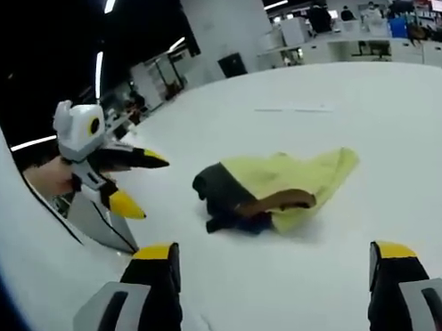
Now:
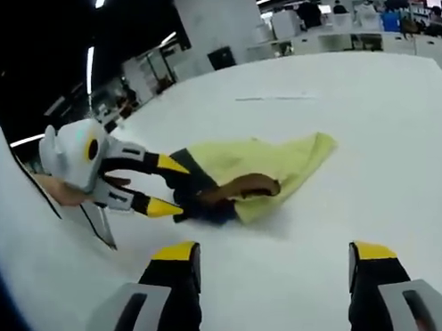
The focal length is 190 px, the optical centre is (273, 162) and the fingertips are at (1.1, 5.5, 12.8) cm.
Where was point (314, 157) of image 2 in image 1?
[339, 170]
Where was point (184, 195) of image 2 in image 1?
[220, 207]
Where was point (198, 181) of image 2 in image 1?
[235, 194]
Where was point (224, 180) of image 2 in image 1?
[263, 194]
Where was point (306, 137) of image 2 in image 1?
[332, 152]
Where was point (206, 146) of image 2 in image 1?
[240, 161]
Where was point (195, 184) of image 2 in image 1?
[233, 197]
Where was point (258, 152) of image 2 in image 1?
[293, 168]
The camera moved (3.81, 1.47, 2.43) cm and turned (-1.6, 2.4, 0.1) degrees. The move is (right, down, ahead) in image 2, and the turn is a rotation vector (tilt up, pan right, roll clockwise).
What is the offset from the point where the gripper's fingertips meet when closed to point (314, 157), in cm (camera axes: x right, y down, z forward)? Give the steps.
In image 1: (339, 170)
Lens distortion: too large to triangulate
Depth by eye ≈ 30.0 cm
Right of the camera = (x − centre x) × depth / focal length = (314 − 273) × 30.0 / 190 = 6.5 cm
Down from the camera = (y − centre y) × depth / focal length = (157 − 162) × 30.0 / 190 = -0.8 cm
Offset = (right, down, depth) − fingertips = (6.5, -0.8, 30.0) − (1.1, 5.5, 12.8) = (5.4, -6.3, 17.2) cm
Between the fingers? no
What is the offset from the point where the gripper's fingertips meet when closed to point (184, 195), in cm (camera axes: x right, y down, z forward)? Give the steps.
In image 1: (220, 207)
Lens distortion: too large to triangulate
Depth by eye ≈ 25.9 cm
Right of the camera ≈ -13.4 cm
Down from the camera ≈ 5.0 cm
Offset = (right, down, depth) − fingertips = (-13.4, 5.0, 25.9) − (1.1, 5.5, 12.8) = (-14.5, -0.5, 13.1) cm
Between the fingers? no
